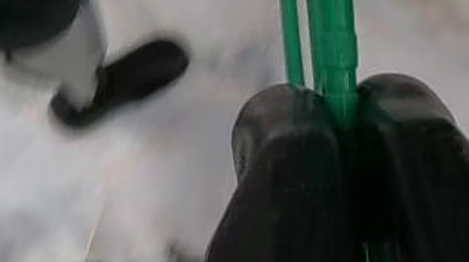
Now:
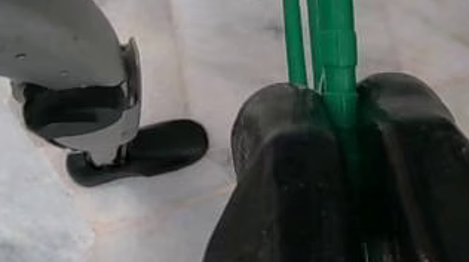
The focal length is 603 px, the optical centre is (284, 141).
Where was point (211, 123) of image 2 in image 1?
[185, 32]
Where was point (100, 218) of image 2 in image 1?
[102, 160]
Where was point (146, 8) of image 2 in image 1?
out of view
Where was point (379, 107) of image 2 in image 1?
on the gripper
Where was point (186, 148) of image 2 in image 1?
[165, 62]
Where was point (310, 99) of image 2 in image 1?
on the gripper
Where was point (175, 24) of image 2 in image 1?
out of view
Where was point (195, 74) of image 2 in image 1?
out of view
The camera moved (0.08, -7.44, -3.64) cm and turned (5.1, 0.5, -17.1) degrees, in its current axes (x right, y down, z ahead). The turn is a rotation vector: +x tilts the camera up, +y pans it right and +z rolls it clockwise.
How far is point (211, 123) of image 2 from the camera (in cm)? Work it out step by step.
Match in image 1: (185, 32)
Lens distortion: small
Corrected for the turn = (185, 32) rotated by (-5.1, -0.5, 17.1) degrees = (209, 61)
Shift in y = 61 - 123 = -62 px
Pixels from centre = 61 - 141 = -80 px
Depth = (focal length × move down - pixels from centre × move ahead) / shift = (603 × (-7.44) - (-80) × (-3.64)) / (-62) = (-4486.32 - 291.2) / (-62) = -4777.52 / (-62) = 77.1 cm
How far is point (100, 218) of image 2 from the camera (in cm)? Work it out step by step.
Match in image 1: (102, 160)
Lens distortion: small
Corrected for the turn = (102, 160) rotated by (-5.1, -0.5, 17.1) degrees = (90, 158)
Shift in y = 158 - 218 = -60 px
Pixels from centre = 158 - 141 = 17 px
Depth = (focal length × move down - pixels from centre × move ahead) / shift = (603 × (-7.44) - 17 × (-3.64)) / (-60) = (-4486.32 - (-61.88)) / (-60) = -4424.44 / (-60) = 73.7 cm
